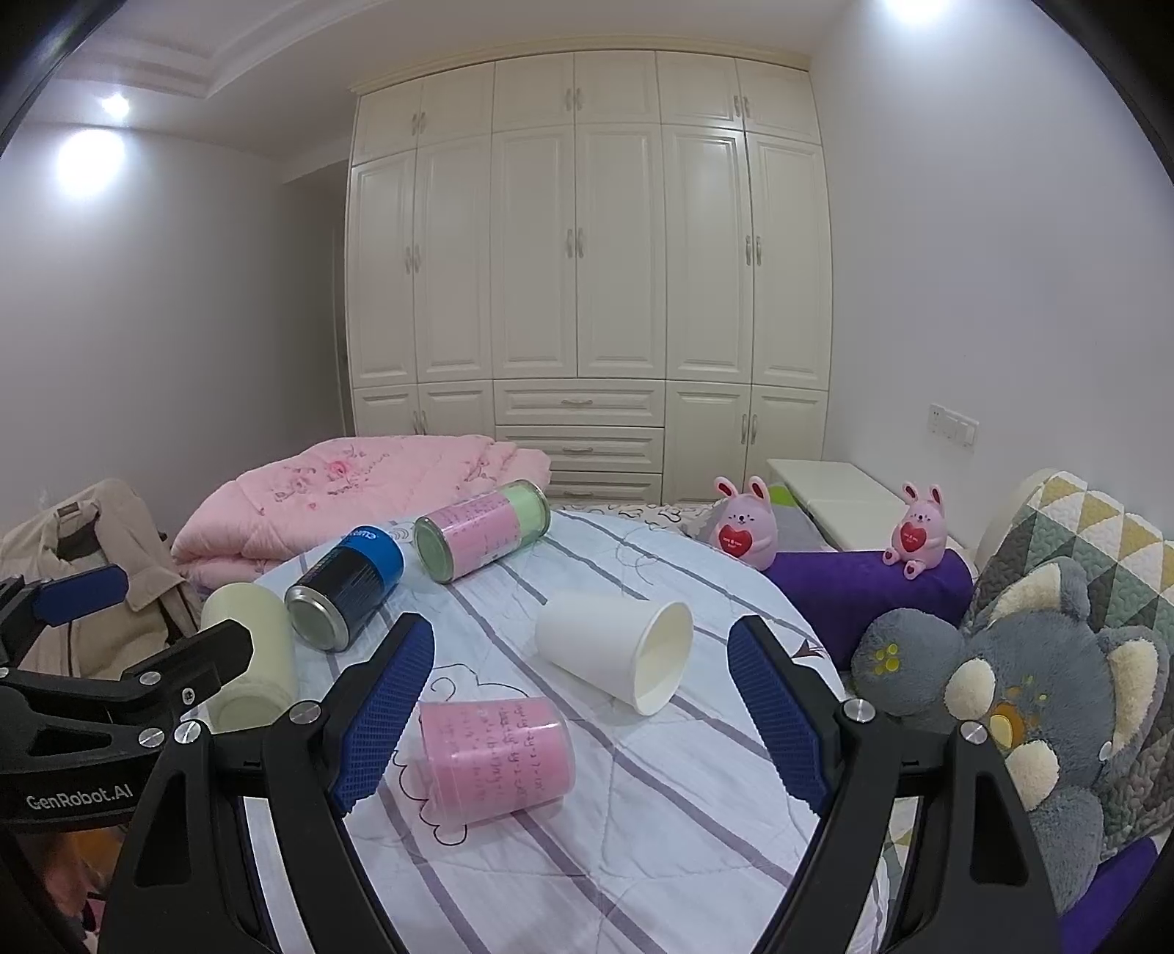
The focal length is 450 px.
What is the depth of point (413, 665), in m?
0.103
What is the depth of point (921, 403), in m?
1.119
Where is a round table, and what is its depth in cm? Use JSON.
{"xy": [661, 845], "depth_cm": 17.2}
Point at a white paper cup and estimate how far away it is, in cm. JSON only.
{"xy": [613, 650], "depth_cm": 25.0}
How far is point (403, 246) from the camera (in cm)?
184.4
